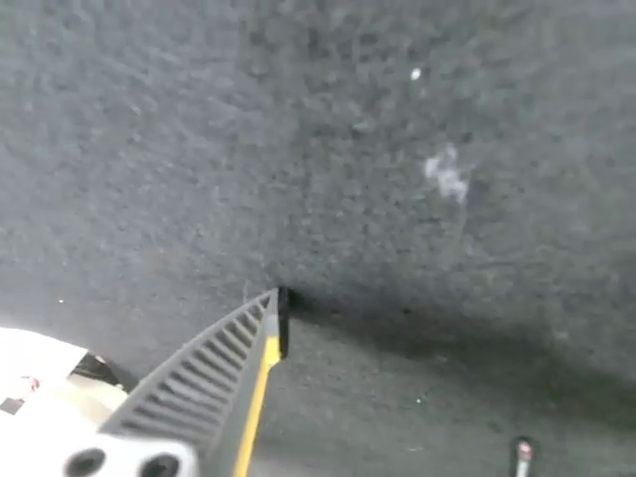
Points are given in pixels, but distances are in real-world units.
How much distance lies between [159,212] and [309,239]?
4.2cm

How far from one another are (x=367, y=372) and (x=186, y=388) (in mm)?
73

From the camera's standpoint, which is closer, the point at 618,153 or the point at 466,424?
the point at 618,153

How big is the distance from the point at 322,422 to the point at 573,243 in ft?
0.450

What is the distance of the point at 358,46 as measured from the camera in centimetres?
7.5

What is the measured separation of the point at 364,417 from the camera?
0.171 metres

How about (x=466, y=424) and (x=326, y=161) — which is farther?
(x=466, y=424)

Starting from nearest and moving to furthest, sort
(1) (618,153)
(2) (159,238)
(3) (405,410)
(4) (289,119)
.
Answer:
(1) (618,153), (4) (289,119), (2) (159,238), (3) (405,410)

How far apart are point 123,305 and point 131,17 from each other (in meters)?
0.116

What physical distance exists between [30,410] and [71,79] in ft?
0.632

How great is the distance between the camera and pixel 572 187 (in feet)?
0.253

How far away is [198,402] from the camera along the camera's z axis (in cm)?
8.8

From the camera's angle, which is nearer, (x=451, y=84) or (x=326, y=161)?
(x=451, y=84)

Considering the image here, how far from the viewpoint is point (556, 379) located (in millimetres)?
114

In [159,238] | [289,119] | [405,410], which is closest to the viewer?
[289,119]

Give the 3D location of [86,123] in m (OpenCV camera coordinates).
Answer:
(-0.053, -0.026, 0.109)

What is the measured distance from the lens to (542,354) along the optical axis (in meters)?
0.109

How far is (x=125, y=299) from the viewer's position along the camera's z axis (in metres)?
0.168

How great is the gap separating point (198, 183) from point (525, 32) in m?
0.074

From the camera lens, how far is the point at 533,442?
13.9cm

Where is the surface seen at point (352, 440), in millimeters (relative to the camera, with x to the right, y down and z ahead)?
(19, 87, 191)

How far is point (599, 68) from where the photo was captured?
0.210 ft

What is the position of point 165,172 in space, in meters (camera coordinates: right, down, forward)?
(-0.035, -0.015, 0.111)
